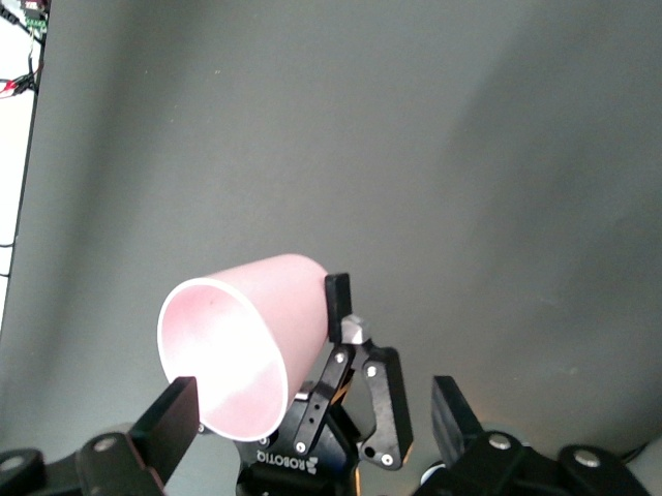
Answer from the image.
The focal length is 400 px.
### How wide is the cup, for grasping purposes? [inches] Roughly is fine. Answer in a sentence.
It measures about 3 inches.

